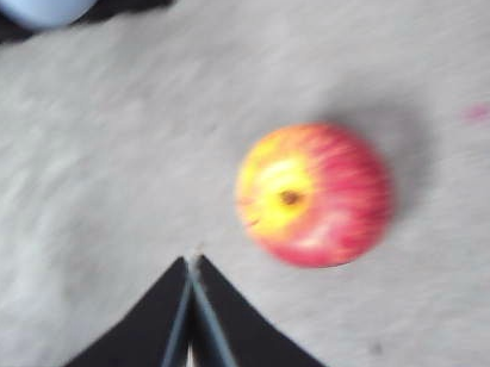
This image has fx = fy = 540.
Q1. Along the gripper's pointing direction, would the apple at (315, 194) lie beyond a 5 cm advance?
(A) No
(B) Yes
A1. (B) Yes

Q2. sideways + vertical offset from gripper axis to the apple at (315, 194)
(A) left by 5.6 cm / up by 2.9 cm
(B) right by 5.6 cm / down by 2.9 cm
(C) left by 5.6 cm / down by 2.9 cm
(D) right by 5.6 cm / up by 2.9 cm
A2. (B) right by 5.6 cm / down by 2.9 cm

